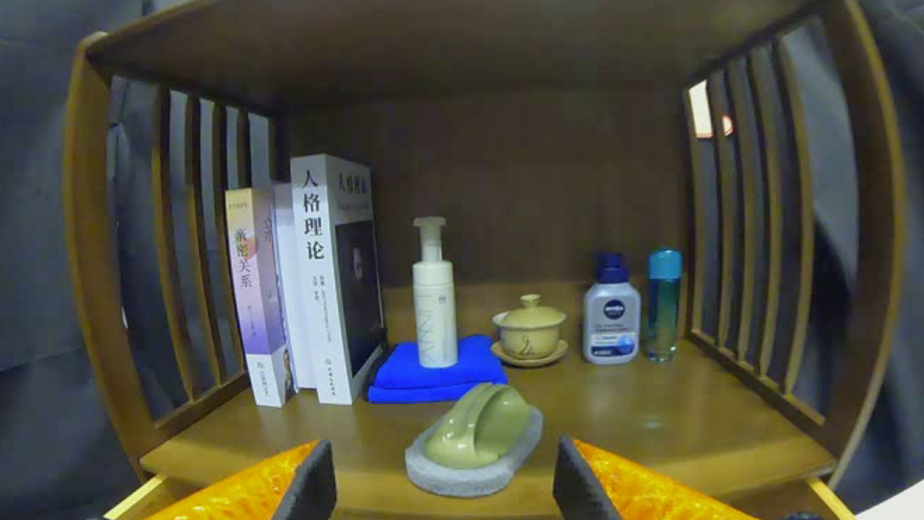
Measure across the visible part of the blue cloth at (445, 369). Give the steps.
Actual size: about 12.4 cm
Edge pixels: (375, 378), (500, 363)
Size in pixels = sqrt((500 - 375)^2 + (378 - 363)^2) = 126 px
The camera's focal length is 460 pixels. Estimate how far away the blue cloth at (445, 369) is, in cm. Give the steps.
Depth = focal length * actual size / size in pixels = 460 * 12.4 / 126 = 45.3 cm
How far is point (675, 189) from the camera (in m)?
0.527
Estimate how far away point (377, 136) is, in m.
0.556
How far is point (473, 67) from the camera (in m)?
0.431
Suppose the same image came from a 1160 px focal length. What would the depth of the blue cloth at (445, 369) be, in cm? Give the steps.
Depth = focal length * actual size / size in pixels = 1160 * 12.4 / 126 = 114.2 cm
